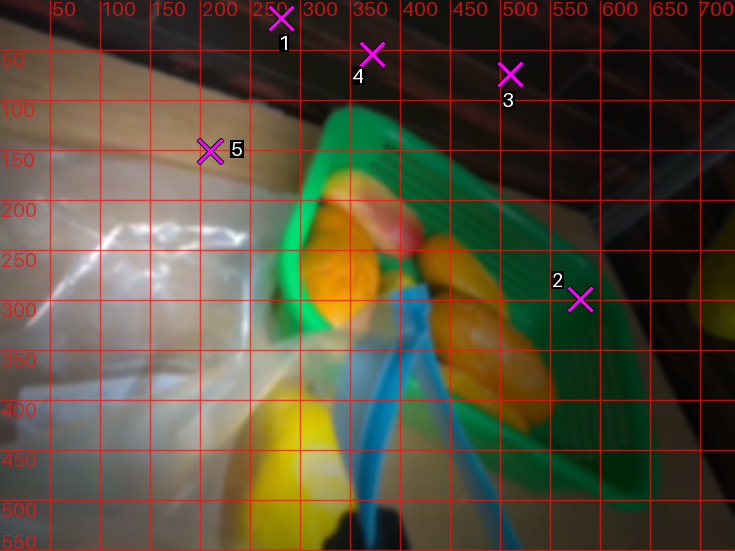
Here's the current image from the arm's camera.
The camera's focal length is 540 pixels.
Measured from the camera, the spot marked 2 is 60cm away.
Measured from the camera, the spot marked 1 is 50cm away.
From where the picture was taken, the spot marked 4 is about 56cm away.
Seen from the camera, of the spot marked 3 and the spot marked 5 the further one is the spot marked 3.
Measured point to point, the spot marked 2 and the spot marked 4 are 34cm apart.
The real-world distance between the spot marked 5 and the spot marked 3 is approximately 35cm.
